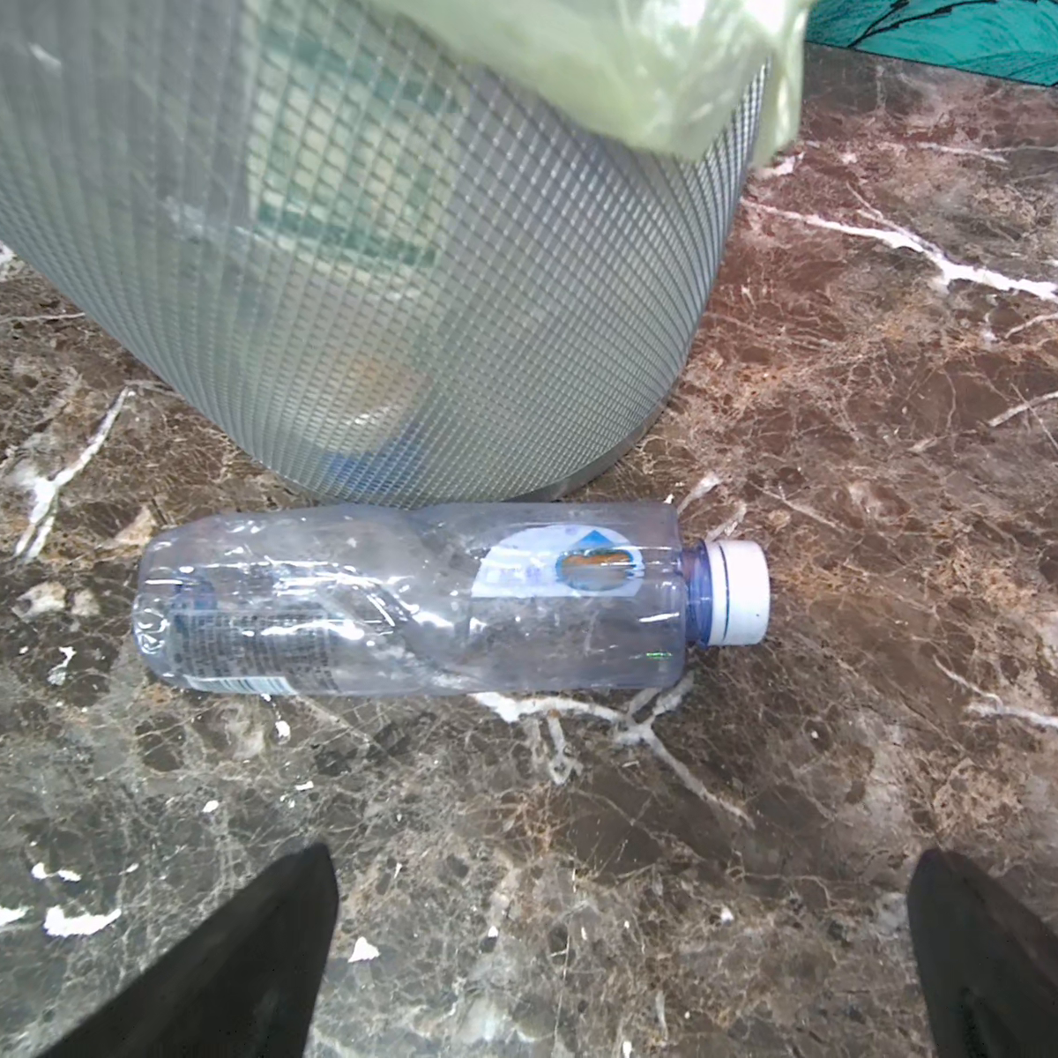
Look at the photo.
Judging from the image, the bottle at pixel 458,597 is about 7 inches long.
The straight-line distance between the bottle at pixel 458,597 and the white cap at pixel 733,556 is 3 inches.
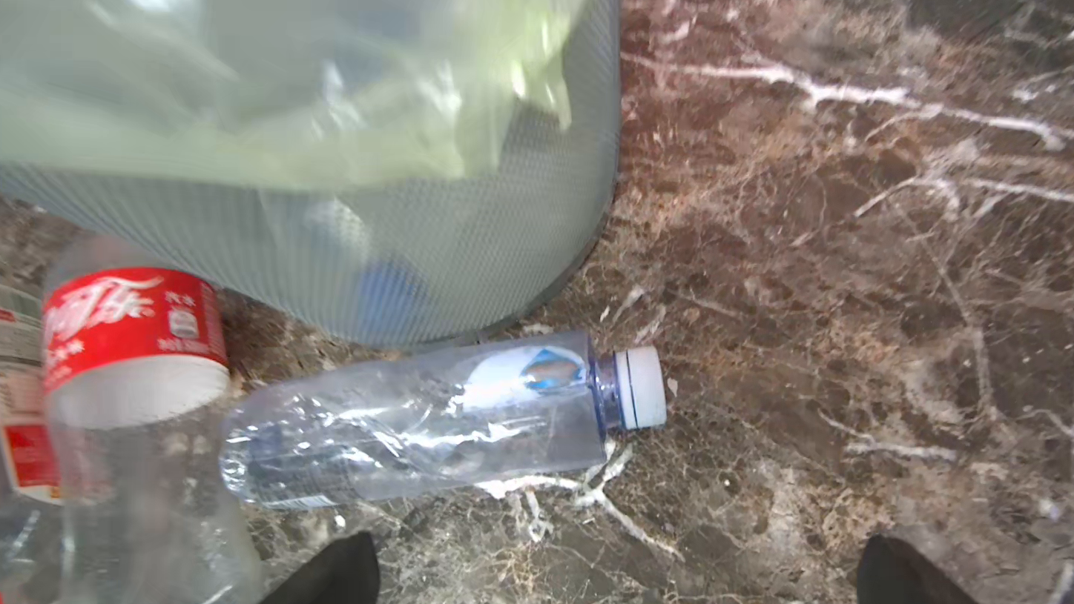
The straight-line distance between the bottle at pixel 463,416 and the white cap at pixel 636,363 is 3 inches.
